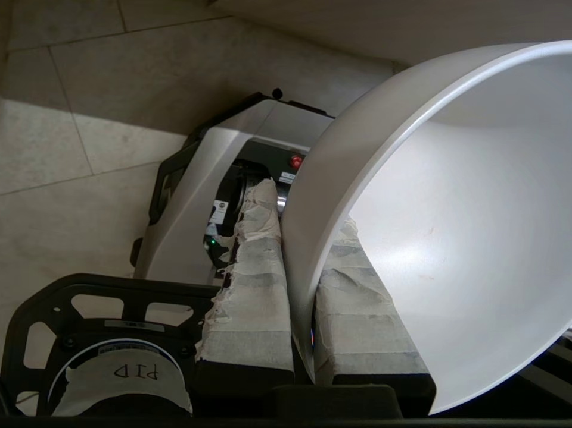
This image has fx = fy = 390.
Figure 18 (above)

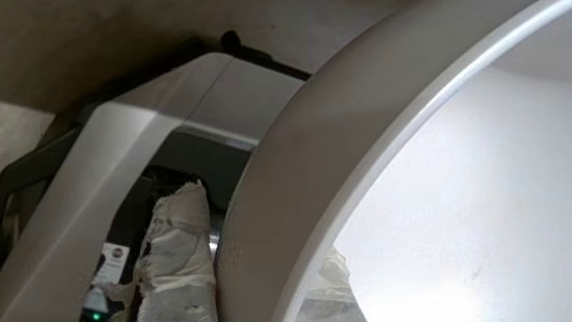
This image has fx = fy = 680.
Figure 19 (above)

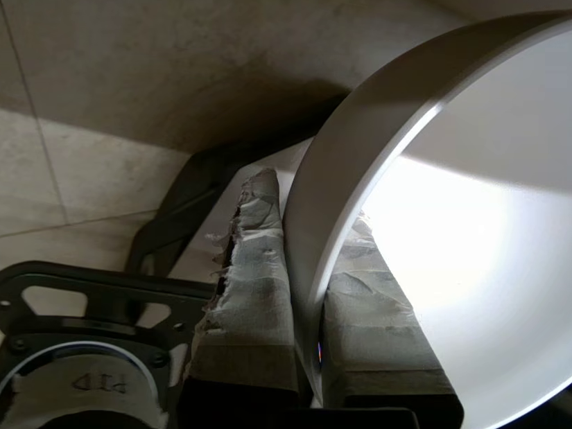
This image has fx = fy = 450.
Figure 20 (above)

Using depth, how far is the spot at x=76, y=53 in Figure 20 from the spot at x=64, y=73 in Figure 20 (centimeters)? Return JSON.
{"result_cm": 3}
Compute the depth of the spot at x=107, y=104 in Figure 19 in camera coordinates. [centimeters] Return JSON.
{"result_cm": 74}
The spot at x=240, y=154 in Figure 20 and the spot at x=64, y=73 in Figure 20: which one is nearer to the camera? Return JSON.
{"result": "spot at x=240, y=154 in Figure 20"}
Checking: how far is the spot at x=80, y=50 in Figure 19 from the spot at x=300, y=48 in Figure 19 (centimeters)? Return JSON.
{"result_cm": 33}
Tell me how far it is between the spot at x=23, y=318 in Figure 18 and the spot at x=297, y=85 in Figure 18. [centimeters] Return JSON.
{"result_cm": 96}
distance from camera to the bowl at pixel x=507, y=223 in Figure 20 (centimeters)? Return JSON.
{"result_cm": 22}
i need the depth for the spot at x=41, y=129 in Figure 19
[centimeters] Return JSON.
{"result_cm": 95}
